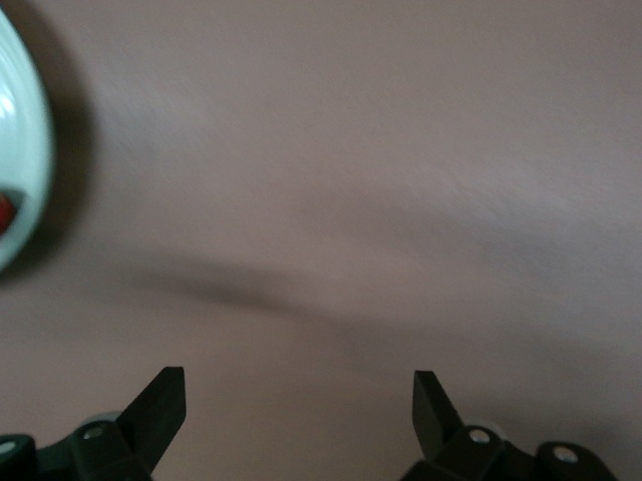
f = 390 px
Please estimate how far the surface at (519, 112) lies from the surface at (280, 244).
165 millimetres
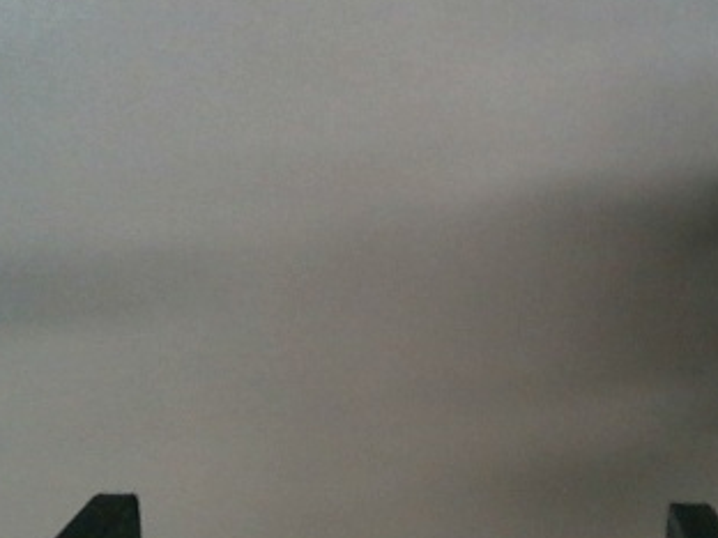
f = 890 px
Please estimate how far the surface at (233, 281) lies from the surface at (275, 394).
57 millimetres
